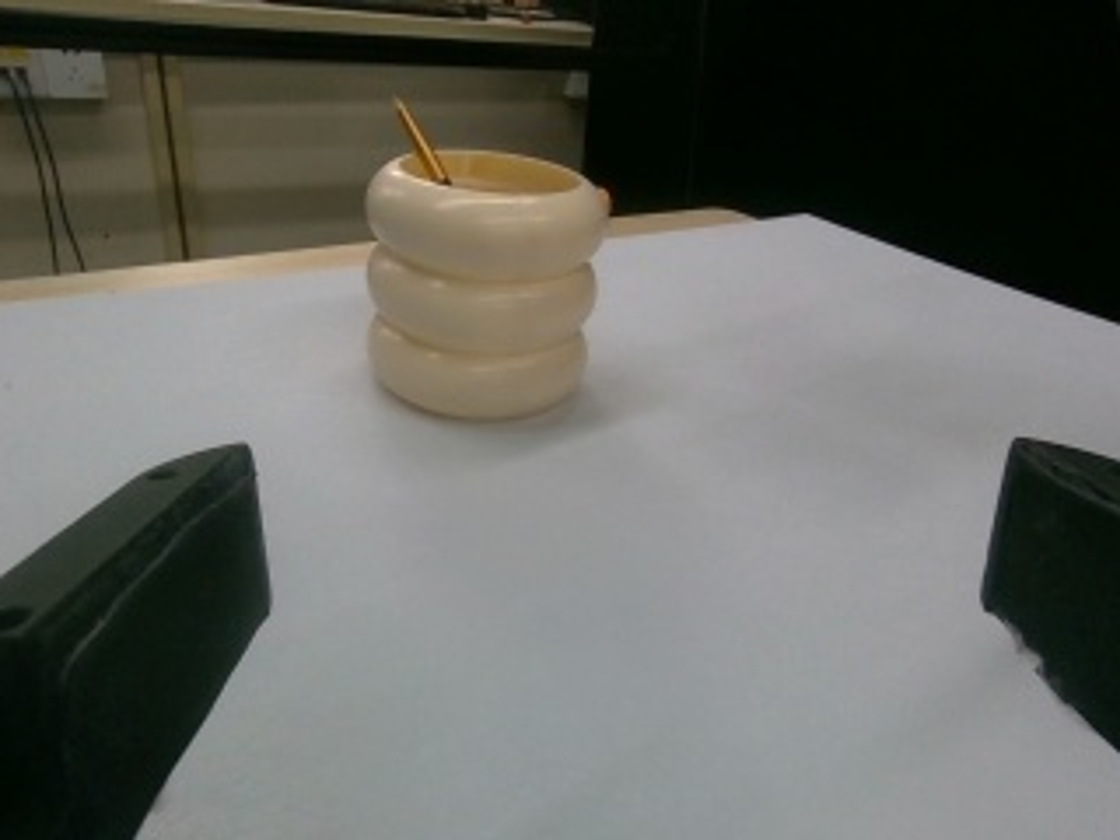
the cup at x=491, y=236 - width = 9 centimetres
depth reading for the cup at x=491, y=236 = 29 centimetres
